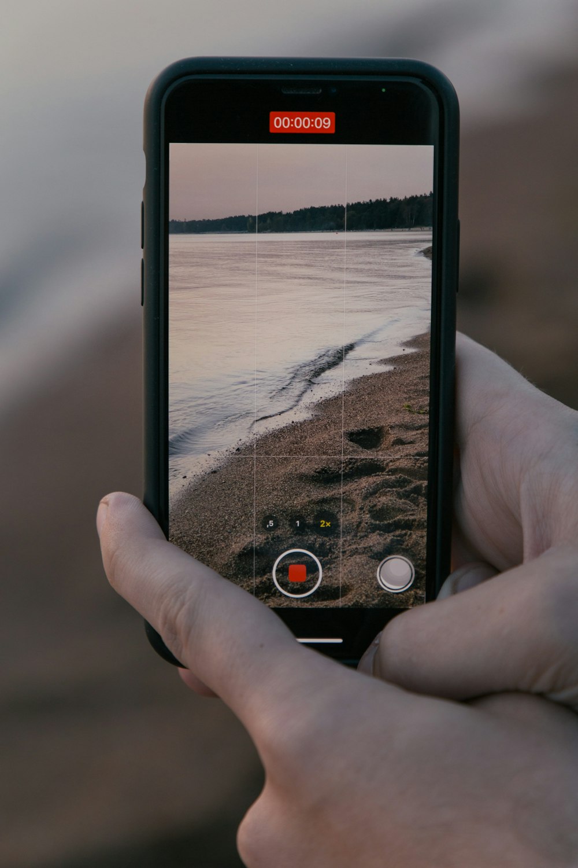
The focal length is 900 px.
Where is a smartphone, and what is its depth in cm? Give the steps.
Position in the image: (302, 331)
Edge pixels: (289, 62), (324, 652)
Apparent size = sqrt((324 - 289)^2 + (652 - 62)^2) = 591 px
Real size ≈ 14.5 cm
Depth = focal length * real size / apparent size = 900 * 14.5 / 591 = 22.1 cm
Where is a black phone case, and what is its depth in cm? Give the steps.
Position in the image: (159, 270)
Edge pixels: (288, 57), (345, 661)
Apparent size = sqrt((345 - 288)^2 + (661 - 57)^2) = 607 px
Real size ≈ 14.6 cm
Depth = focal length * real size / apparent size = 900 * 14.6 / 607 = 21.6 cm
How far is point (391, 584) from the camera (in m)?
0.222
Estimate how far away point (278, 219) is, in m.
0.218
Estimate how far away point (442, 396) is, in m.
0.220
